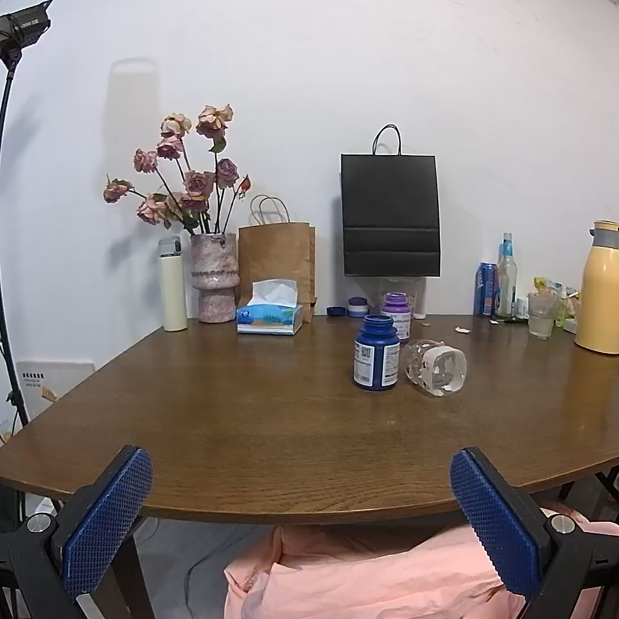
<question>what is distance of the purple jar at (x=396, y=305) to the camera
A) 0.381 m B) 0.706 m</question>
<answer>B</answer>
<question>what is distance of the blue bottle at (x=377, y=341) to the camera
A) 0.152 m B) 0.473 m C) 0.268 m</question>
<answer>B</answer>
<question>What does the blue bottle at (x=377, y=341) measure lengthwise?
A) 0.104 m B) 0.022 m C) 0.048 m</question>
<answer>A</answer>
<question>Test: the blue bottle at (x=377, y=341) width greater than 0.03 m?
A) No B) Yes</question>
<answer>B</answer>
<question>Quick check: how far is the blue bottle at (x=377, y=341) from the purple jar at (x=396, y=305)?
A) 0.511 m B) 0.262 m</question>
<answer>B</answer>
